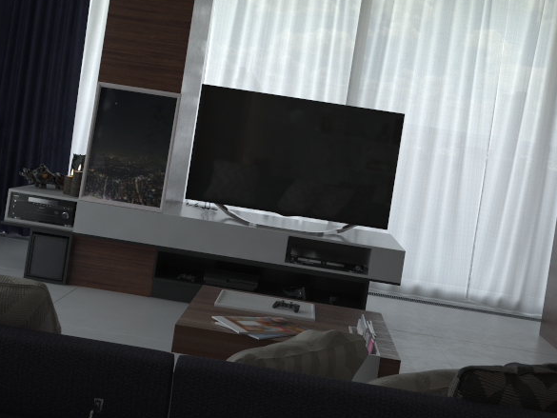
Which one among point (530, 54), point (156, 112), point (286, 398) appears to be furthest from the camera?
point (530, 54)

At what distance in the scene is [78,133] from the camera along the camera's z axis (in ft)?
21.2

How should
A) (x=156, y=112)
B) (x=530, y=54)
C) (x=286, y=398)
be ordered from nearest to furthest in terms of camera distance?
(x=286, y=398)
(x=156, y=112)
(x=530, y=54)

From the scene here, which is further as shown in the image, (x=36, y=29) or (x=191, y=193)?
(x=36, y=29)

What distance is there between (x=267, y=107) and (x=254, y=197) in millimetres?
549

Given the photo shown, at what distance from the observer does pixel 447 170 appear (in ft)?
20.8

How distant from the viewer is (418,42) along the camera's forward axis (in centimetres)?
628

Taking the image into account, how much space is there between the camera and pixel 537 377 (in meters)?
1.71

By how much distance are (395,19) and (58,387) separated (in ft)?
16.8

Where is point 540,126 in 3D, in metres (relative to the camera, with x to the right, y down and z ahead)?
(1.97, -0.62, 6.30)

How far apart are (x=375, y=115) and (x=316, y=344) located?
3.32 metres

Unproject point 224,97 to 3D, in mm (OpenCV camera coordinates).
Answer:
(-327, -671, 5023)

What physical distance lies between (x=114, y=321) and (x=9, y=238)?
2.29 meters

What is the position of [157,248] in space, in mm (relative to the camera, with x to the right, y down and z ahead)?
(-701, 223, 4906)

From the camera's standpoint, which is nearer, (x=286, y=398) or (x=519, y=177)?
(x=286, y=398)

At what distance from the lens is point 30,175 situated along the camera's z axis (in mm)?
5156

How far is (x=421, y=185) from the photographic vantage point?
20.7 feet

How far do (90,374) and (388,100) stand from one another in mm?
4989

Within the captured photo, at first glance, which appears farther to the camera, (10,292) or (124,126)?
(124,126)

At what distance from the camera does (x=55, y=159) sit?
20.9 ft

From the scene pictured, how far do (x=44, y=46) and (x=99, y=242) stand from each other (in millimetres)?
2044

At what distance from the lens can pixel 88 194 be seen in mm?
4906

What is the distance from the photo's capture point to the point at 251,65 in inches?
252
